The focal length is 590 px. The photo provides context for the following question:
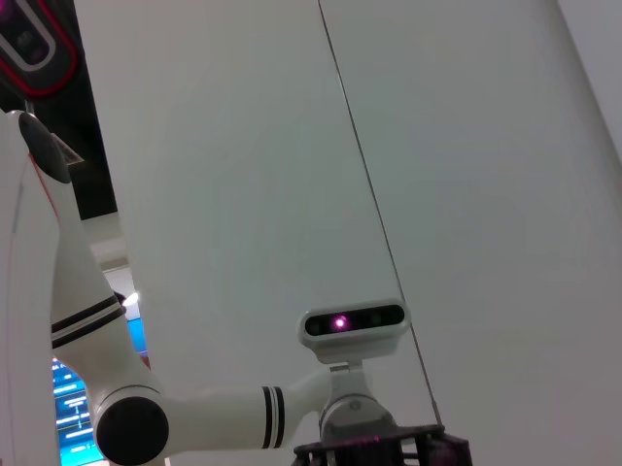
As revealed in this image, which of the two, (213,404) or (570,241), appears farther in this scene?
(570,241)

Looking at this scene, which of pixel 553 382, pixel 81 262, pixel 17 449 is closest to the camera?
pixel 17 449

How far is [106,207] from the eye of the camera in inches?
143.52

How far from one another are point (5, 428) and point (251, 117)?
0.71 metres

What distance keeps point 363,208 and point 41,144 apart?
53.3 centimetres

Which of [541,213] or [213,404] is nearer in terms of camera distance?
[213,404]

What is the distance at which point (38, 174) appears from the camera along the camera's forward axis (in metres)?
0.43

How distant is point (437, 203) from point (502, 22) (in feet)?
1.02

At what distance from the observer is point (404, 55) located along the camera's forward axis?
0.94m

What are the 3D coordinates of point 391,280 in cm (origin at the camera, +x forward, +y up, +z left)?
(88.5, -6.8, -11.1)

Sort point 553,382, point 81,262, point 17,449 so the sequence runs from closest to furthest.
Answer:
point 17,449, point 81,262, point 553,382

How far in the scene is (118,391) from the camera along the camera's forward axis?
0.51 meters

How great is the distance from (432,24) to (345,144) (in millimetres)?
241

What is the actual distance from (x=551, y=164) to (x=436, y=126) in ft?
0.60

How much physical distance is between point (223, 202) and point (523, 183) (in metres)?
0.46

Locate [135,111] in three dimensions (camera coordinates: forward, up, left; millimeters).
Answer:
(943, 197, 290)

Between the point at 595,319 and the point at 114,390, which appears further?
the point at 595,319

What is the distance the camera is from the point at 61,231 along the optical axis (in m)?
0.48

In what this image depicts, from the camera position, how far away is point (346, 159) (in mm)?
920

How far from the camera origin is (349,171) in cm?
91.6

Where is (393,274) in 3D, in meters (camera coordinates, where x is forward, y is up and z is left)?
(0.887, -0.060, -0.114)

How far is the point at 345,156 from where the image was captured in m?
0.92

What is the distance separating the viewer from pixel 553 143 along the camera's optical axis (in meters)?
0.91
